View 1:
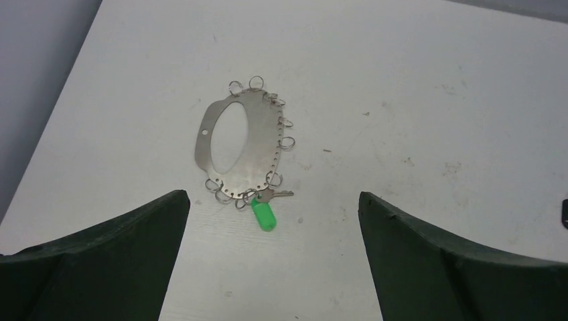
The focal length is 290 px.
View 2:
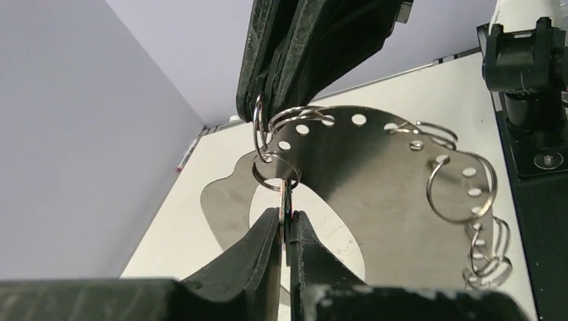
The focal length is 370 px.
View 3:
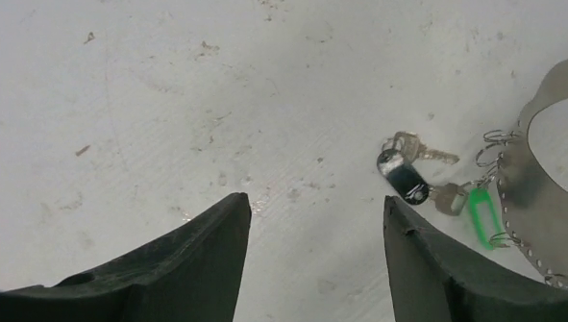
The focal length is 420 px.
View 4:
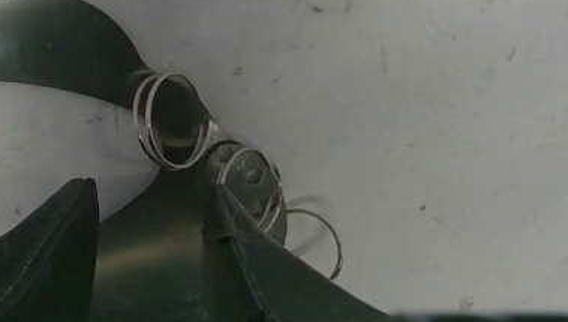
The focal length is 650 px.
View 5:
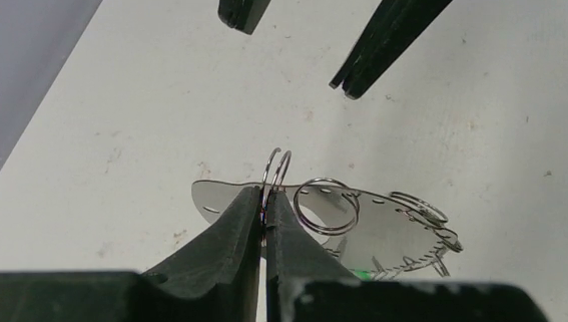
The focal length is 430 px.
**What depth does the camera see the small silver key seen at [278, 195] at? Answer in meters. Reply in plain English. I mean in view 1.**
0.395 m, roughly.

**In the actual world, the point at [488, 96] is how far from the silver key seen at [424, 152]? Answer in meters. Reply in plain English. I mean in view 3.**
Estimated: 0.070 m.

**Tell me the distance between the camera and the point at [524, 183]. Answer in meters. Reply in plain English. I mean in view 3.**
Approximately 0.304 m.

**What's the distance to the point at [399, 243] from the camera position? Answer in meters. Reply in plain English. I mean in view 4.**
Its depth is about 0.194 m.

